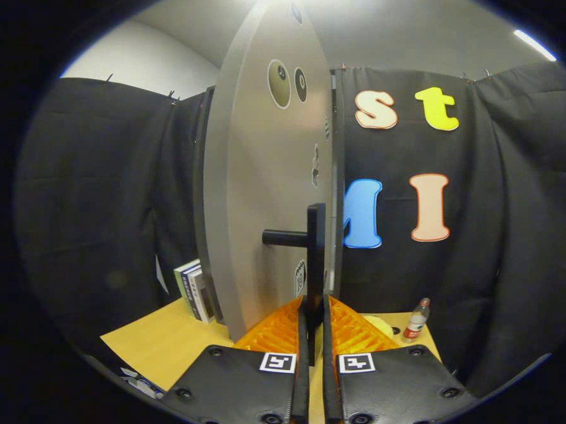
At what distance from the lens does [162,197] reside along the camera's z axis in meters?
1.056

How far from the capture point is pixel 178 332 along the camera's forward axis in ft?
1.943

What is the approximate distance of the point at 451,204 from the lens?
0.640 meters

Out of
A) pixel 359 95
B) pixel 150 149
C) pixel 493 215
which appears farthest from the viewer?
pixel 150 149

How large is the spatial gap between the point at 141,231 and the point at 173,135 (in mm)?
657

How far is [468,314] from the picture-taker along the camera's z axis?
0.551 metres

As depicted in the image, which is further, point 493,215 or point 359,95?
point 359,95

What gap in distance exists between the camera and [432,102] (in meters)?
0.628

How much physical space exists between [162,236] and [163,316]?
536 mm

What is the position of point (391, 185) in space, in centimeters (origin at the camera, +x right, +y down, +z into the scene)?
(43.1, -12.3, 74.9)

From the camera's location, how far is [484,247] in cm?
55.1

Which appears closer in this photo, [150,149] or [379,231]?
[379,231]

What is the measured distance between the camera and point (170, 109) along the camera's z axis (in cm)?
106.7

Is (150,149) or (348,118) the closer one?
(348,118)

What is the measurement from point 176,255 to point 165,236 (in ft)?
0.450

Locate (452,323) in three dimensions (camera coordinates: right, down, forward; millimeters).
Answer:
(766, 623, 596)

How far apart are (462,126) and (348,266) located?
2.939ft

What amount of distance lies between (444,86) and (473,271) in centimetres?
101.0

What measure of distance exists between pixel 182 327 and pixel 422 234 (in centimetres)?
106.3

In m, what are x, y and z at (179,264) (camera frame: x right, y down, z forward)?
(-0.601, 0.328, 1.050)

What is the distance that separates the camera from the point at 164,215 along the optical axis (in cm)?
106.2

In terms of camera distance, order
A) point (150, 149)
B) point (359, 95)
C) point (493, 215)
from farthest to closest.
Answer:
point (150, 149)
point (359, 95)
point (493, 215)

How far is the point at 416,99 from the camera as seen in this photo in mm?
659
